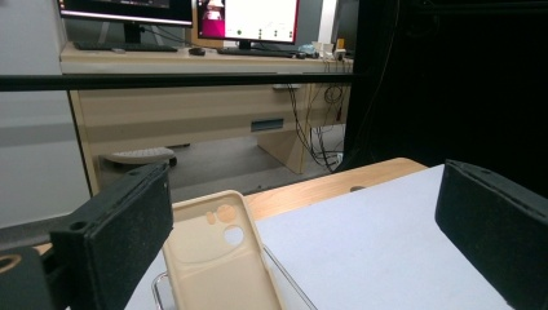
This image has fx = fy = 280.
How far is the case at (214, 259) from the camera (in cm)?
23.3
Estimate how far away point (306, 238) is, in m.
0.386
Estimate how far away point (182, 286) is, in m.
0.220
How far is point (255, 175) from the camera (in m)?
1.842
